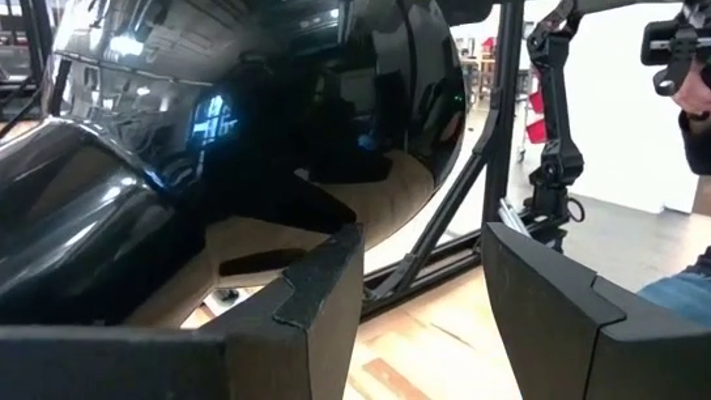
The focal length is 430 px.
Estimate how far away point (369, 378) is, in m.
0.455
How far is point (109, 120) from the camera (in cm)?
8.8
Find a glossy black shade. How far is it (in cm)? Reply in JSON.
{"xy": [254, 85], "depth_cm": 8.7}
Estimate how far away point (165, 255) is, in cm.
8.6
